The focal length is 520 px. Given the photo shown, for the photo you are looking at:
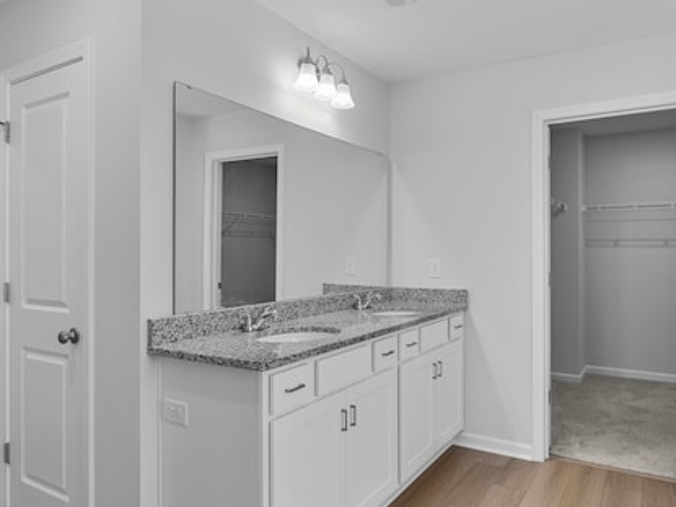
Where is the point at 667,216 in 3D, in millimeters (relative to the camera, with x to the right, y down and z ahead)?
(3075, -350, 4554)

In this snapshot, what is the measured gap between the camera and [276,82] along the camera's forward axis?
2615 millimetres

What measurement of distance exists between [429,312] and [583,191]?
112 inches

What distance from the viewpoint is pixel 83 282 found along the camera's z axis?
218cm

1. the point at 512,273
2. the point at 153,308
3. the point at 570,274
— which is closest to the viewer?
the point at 153,308

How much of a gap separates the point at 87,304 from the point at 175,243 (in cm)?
44

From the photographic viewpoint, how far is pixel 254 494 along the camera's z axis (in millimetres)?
1756

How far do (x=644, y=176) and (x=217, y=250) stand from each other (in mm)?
4210

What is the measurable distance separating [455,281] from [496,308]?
32 centimetres

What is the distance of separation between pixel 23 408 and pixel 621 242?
4837 millimetres

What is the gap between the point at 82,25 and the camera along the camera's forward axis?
2.20m

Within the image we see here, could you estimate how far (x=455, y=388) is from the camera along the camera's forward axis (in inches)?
124

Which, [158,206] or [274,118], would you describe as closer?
[158,206]

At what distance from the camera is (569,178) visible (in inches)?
188

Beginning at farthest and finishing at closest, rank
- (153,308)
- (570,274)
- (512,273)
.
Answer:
(570,274)
(512,273)
(153,308)

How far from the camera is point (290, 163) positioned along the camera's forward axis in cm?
275

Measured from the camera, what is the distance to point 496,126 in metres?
3.19

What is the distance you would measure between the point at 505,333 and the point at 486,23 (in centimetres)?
181

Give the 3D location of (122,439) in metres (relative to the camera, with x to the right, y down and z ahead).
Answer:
(-0.79, 0.69, 2.03)

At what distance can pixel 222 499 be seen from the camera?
1.84 m

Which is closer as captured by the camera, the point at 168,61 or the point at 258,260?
the point at 168,61

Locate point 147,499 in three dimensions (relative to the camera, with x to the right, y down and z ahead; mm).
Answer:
(-686, 897, 1985)

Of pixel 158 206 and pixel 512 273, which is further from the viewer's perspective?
pixel 512 273
